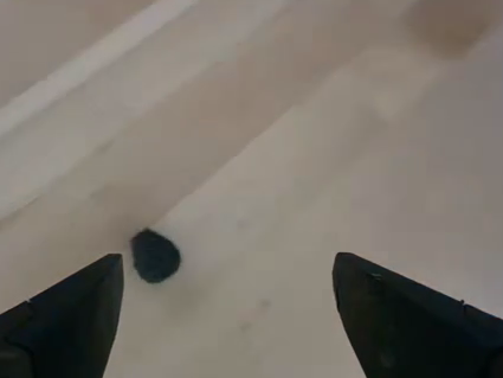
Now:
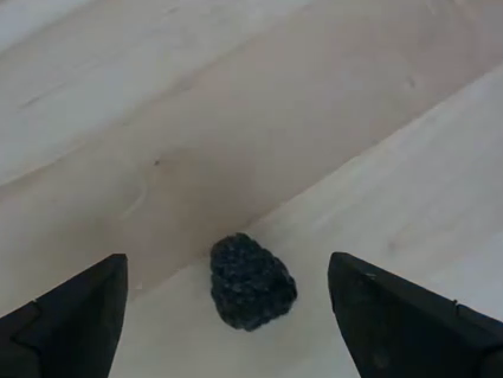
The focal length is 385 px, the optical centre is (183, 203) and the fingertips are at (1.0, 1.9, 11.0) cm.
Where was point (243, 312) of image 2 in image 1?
[152, 272]
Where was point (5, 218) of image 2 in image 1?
[4, 241]
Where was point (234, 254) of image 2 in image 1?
[145, 240]
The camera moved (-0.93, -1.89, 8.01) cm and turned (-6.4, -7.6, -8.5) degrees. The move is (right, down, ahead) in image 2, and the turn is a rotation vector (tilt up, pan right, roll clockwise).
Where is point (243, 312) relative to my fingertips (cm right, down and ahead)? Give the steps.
Same point in image 1: (152, 272)
Lens distortion: small
Without the rotation = (152, 272) rotated by (6.4, 7.6, 8.5) degrees = (197, 227)
Parallax in y = 227 − 312 = -85 px
Pixels from centre = 227 − 203 = 24 px
Depth = (focal length × move down − pixels from centre × move ahead) / parallax = (385 × (-1.89) − 24 × 8.01) / (-85) = (-727.65 − 192.24) / (-85) = -919.89 / (-85) = 10.8 cm
Right of the camera = (x − centre x) × depth / focal length = (243 − 183) × 10.8 / 385 = 1.7 cm
Down from the camera = (y − centre y) × depth / focal length = (312 − 203) × 10.8 / 385 = 3.1 cm
Offset = (right, down, depth) − fingertips = (1.7, 3.1, 10.8) − (1.0, 1.9, 11.0) = (0.7, 1.2, -0.2) cm
Would the fingertips close on that exact spot? maybe
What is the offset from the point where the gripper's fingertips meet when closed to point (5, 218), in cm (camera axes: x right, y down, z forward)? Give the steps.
Same point in image 1: (4, 241)
Lens distortion: small
Without the rotation = (4, 241) rotated by (6.4, 7.6, 8.5) degrees = (63, 175)
Parallax in x = 63 − 5 = 58 px
Pixels from centre = 63 − 183 = -120 px
Depth = (focal length × move right − pixels from centre × move ahead) / parallax = (385 × (-0.93) − (-120) × 8.01) / 58 = (-358.05 − (-961.2)) / 58 = 603.15 / 58 = 10.4 cm
Right of the camera = (x − centre x) × depth / focal length = (5 − 183) × 10.4 / 385 = -4.8 cm
Down from the camera = (y − centre y) × depth / focal length = (218 − 203) × 10.4 / 385 = 0.4 cm
Offset = (right, down, depth) − fingertips = (-4.8, 0.4, 10.4) − (1.0, 1.9, 11.0) = (-5.8, -1.5, -0.6) cm
Would the fingertips close on that exact spot? no
